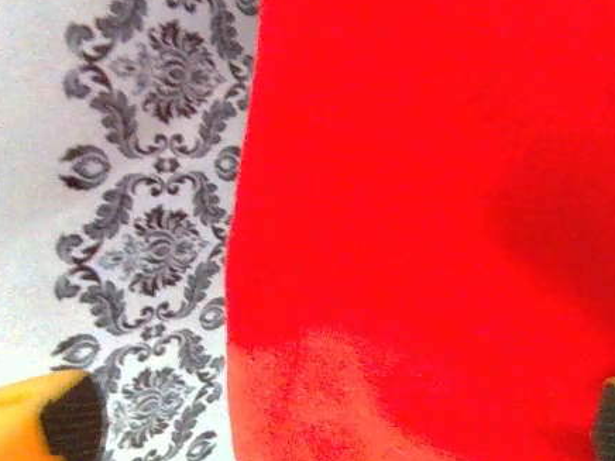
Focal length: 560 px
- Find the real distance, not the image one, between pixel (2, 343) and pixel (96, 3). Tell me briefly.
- The distance is about 3.8 in.
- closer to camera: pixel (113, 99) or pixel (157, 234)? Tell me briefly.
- Pixel (113, 99) is closer to the camera.
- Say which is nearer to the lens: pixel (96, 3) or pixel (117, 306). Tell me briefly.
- Pixel (96, 3) is closer to the camera.
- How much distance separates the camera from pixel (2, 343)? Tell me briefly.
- It's about 6.2 in away.
